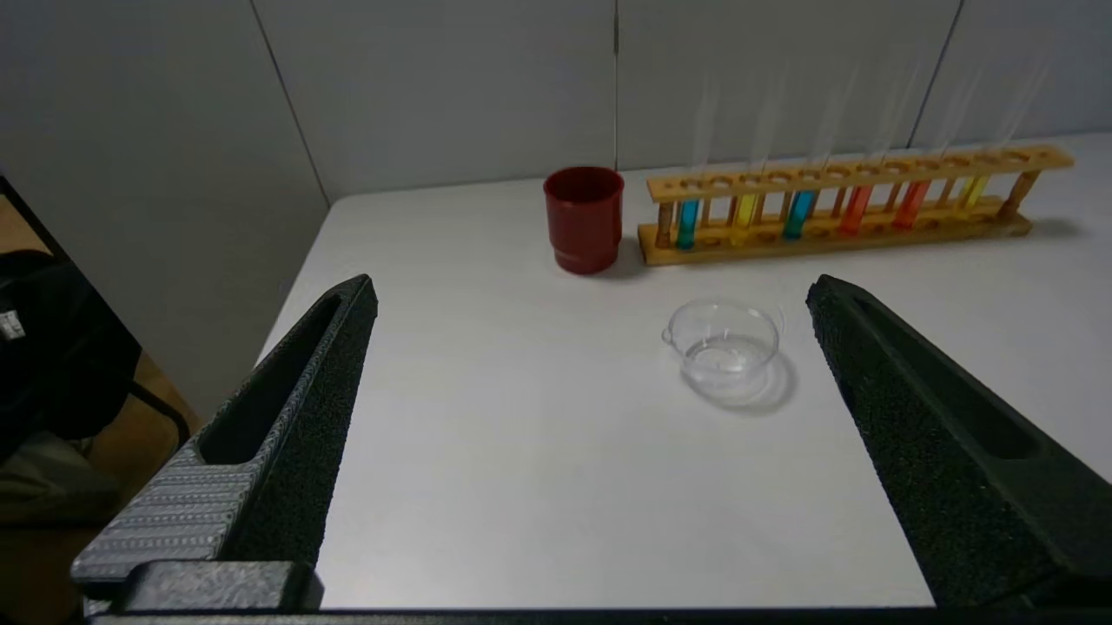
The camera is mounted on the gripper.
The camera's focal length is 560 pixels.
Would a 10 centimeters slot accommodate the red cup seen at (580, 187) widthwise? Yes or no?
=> yes
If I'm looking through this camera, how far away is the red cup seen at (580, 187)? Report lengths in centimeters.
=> Somewhere near 60.3 centimeters.
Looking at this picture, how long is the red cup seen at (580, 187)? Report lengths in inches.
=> 4.5 inches.
